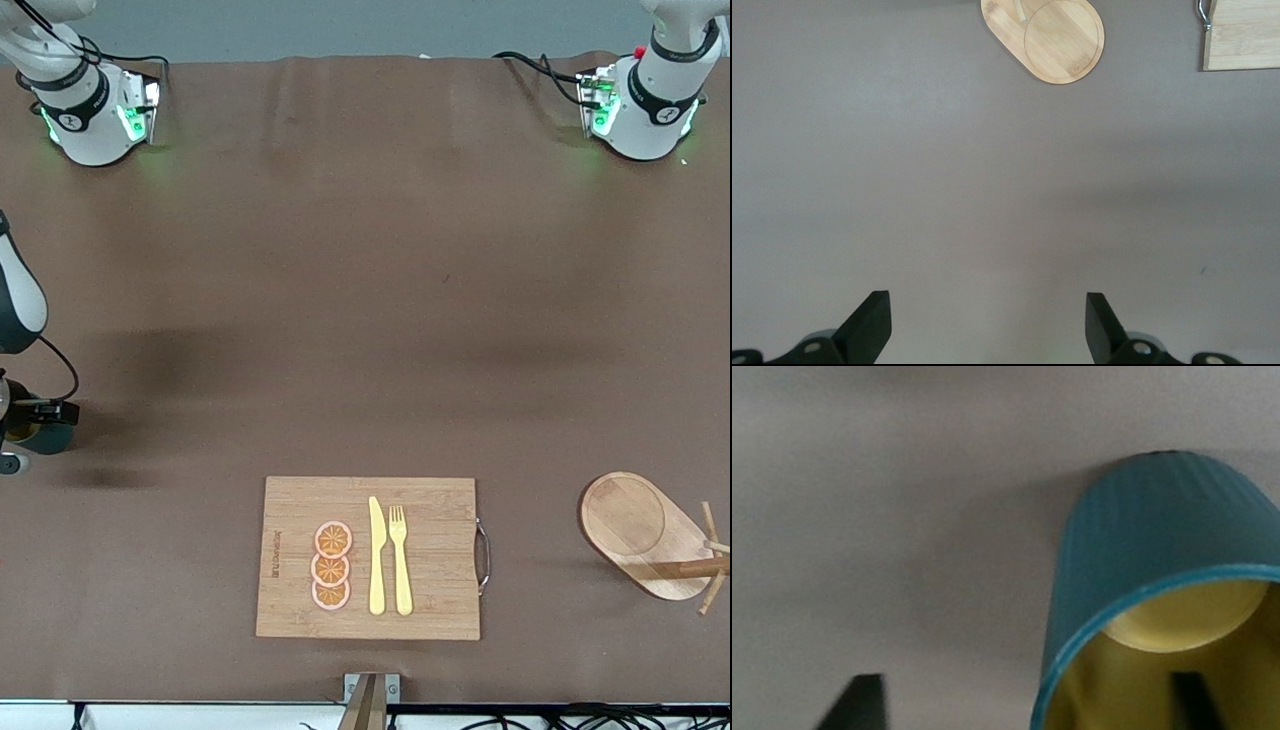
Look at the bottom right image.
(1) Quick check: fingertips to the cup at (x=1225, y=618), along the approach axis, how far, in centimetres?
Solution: 5.5
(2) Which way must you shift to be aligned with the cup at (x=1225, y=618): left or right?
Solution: right
